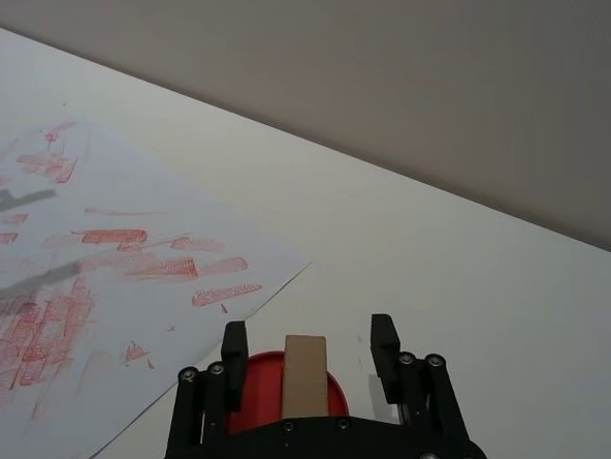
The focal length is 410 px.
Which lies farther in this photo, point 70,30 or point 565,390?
point 70,30

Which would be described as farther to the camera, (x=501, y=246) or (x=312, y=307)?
(x=501, y=246)

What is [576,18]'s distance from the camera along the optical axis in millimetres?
246

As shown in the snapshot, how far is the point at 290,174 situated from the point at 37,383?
234 mm

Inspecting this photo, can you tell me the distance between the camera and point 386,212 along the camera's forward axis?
1.074 feet

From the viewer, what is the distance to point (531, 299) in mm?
270

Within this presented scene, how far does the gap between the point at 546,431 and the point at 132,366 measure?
0.715 feet

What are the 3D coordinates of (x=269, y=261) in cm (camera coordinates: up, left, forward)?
(-2.2, 2.5, 28.1)

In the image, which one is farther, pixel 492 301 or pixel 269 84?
pixel 269 84

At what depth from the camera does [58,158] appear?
346 mm

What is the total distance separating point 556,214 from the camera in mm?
325

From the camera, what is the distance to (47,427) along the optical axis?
0.188m

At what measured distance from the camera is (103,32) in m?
0.491

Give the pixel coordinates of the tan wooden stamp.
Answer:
(307, 377)

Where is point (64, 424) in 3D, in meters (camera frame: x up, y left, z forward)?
(-0.093, 0.115, 0.190)

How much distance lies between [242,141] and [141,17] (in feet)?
0.661

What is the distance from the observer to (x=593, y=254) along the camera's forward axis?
29.9 centimetres

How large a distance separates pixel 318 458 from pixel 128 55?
524mm
